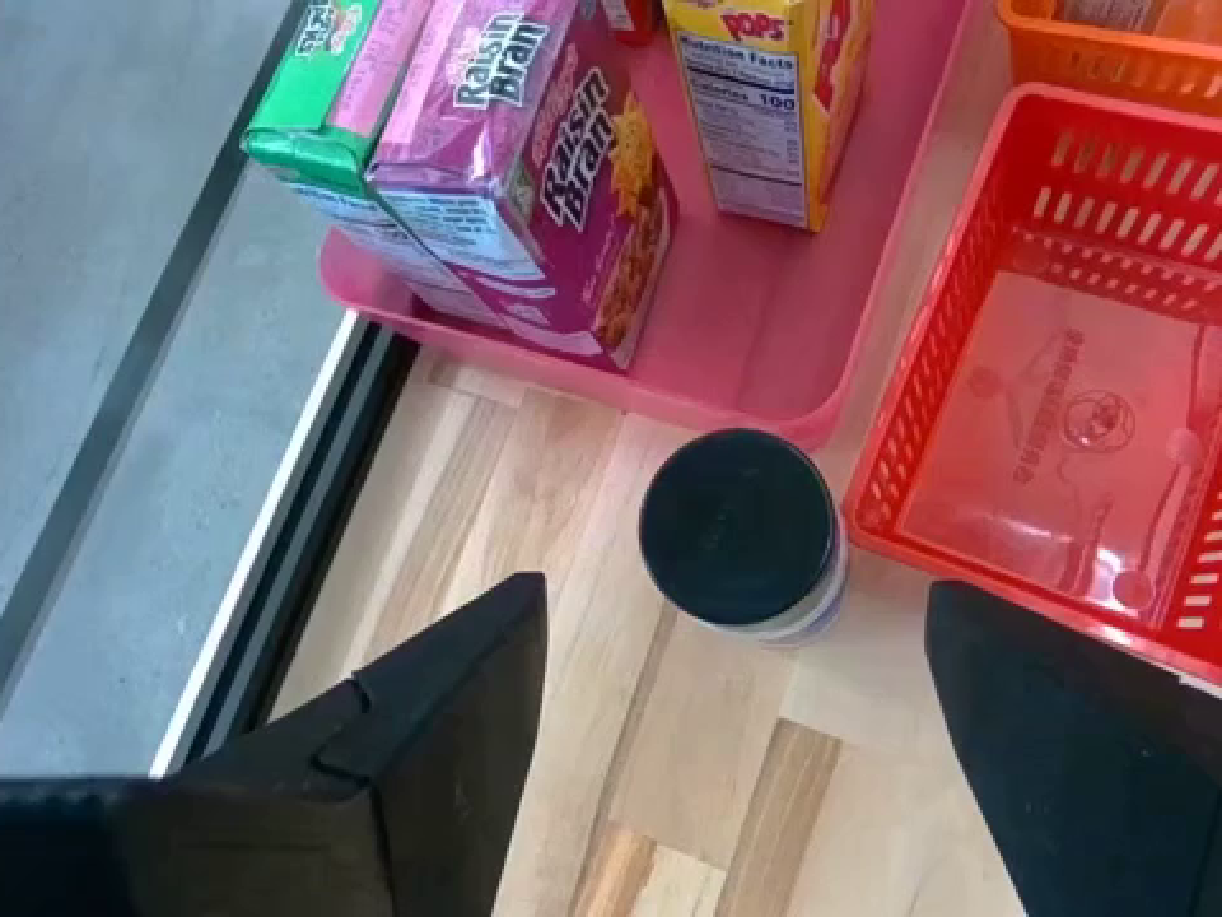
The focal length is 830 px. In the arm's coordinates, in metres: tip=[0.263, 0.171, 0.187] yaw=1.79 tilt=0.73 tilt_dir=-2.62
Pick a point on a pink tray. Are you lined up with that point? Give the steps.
Pink tray: at (767, 294)
Going straight down, the gripper lands at: (838, 703)
Offset right in the image ≈ -0.015 m
Offset up in the image ≈ 0.150 m
Image right, in the arm's axes = (cos(yaw), sin(yaw)) = (cos(1.79), sin(1.79)) = (-0.217, 0.976)
Image up, in the arm's axes = (-sin(yaw), cos(yaw)) = (-0.976, -0.217)
Move = offset right × image right + offset up × image up = -0.015 × (-0.217, 0.976) + 0.150 × (-0.976, -0.217) = (-0.143, -0.047) m
New position = tip + move = (0.263, 0.171) + (-0.143, -0.047) = (0.120, 0.124) m
Distance to move = √((-0.143)² + (-0.047)²) = 0.151 m
Lined up (within 0.02 m)? 0.151 ≥ 0.02, so no
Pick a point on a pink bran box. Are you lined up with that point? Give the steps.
Pink bran box: at (518, 174)
Going straight down, the gripper lands at: (838, 703)
Offset right in the image ≈ -0.062 m
Offset up in the image ≈ 0.123 m
Image right, in the arm's axes = (cos(yaw), sin(yaw)) = (cos(1.79), sin(1.79)) = (-0.217, 0.976)
Image up, in the arm's axes = (-sin(yaw), cos(yaw)) = (-0.976, -0.217)
Move = offset right × image right + offset up × image up = -0.062 × (-0.217, 0.976) + 0.123 × (-0.976, -0.217) = (-0.107, -0.087) m
New position = tip + move = (0.263, 0.171) + (-0.107, -0.087) = (0.156, 0.084) m
Distance to move = √((-0.107)² + (-0.087)²) = 0.138 m
Lined up (within 0.02 m)? 0.138 ≥ 0.02, so no
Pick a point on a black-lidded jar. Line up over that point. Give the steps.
Black-lidded jar: at (744, 548)
Going straight down, the gripper lands at: (838, 703)
Offset right in the image ≈ -0.010 m
Offset up in the image ≈ 0.026 m
Image right, in the arm's axes = (cos(yaw), sin(yaw)) = (cos(1.79), sin(1.79)) = (-0.217, 0.976)
Image up, in the arm's axes = (-sin(yaw), cos(yaw)) = (-0.976, -0.217)
Move = offset right × image right + offset up × image up = -0.010 × (-0.217, 0.976) + 0.026 × (-0.976, -0.217) = (-0.023, -0.015) m
New position = tip + move = (0.263, 0.171) + (-0.023, -0.015) = (0.240, 0.156) m
Distance to move = √((-0.023)² + (-0.015)²) = 0.027 m
Lined up before the move (within 0.02 m)? 0.027 ≥ 0.02, so no
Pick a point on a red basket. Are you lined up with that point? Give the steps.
Red basket: at (1106, 462)
Going straight down, the gripper lands at: (838, 703)
Offset right in the image ≈ 0.093 m
Offset up in the image ≈ 0.074 m
Image right, in the arm's axes = (cos(yaw), sin(yaw)) = (cos(1.79), sin(1.79)) = (-0.217, 0.976)
Image up, in the arm's axes = (-sin(yaw), cos(yaw)) = (-0.976, -0.217)
Move = offset right × image right + offset up × image up = 0.093 × (-0.217, 0.976) + 0.074 × (-0.976, -0.217) = (-0.092, 0.075) m
New position = tip + move = (0.263, 0.171) + (-0.092, 0.075) = (0.171, 0.246) m
Distance to move = √((-0.092)² + 0.075²) = 0.119 m
Lined up (within 0.02 m)? 0.119 ≥ 0.02, so no
